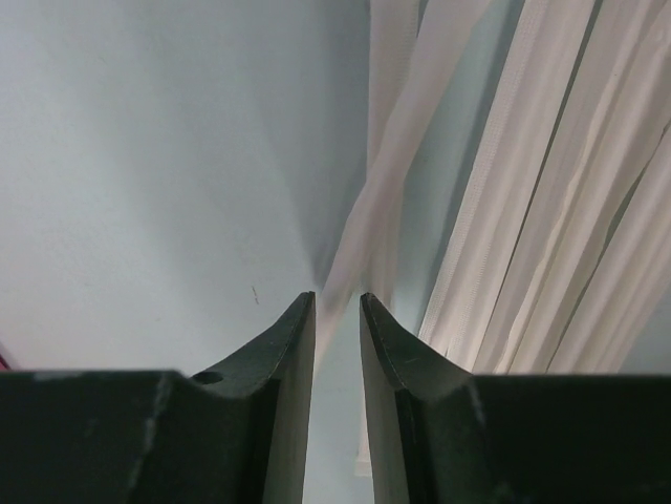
How far is the spot at (437, 369) away from the white wrapped straw at (407, 126) in cm? Tell me briefly. The distance from the spot at (437, 369) to the white wrapped straw at (407, 126) is 7.2 cm.
How far is the spot at (210, 185) away from the spot at (201, 274) in cm? Tell me briefly. The distance from the spot at (210, 185) to the spot at (201, 274) is 4.5 cm.
How far is the spot at (56, 74) away from the spot at (396, 121) in cm? Tell me briefly. The distance from the spot at (56, 74) to the spot at (396, 121) is 12.3 cm.
